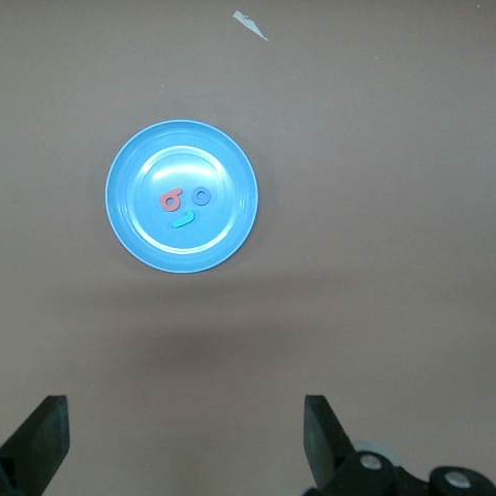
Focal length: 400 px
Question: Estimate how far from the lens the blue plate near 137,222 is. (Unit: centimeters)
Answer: 54 cm

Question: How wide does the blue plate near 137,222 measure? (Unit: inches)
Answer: 8 in

